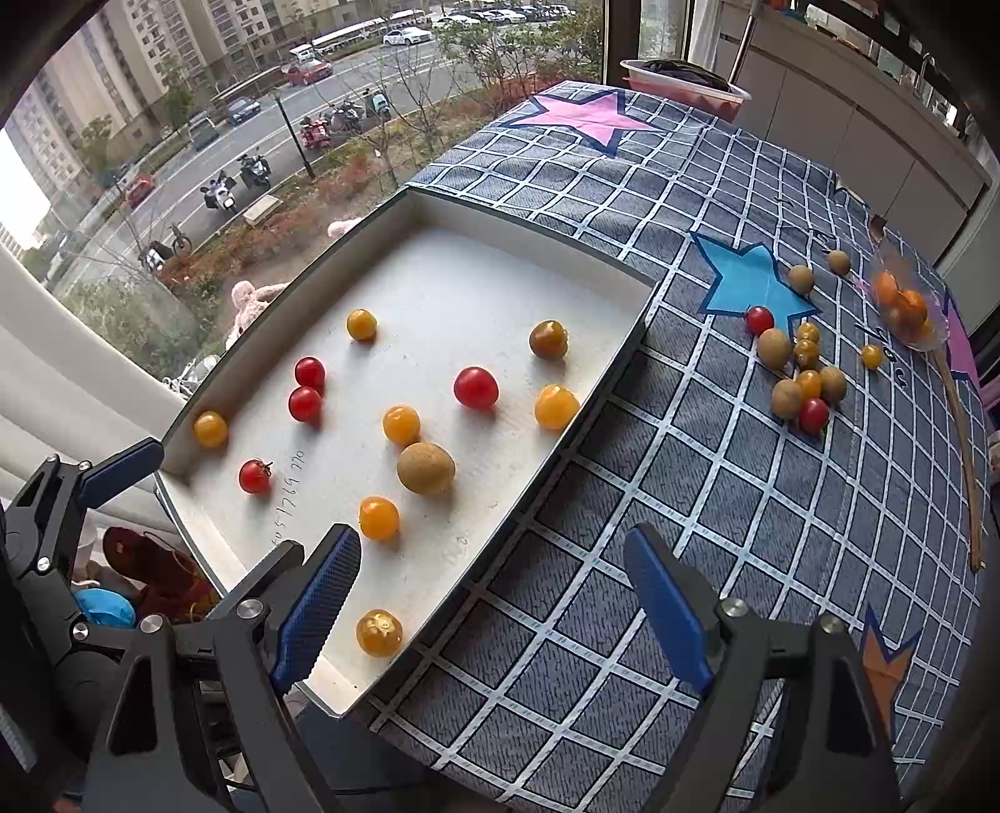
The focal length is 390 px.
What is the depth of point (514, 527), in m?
0.194
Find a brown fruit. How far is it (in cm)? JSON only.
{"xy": [425, 468], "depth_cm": 18.2}
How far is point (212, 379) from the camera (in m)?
0.212
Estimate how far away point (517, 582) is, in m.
0.183
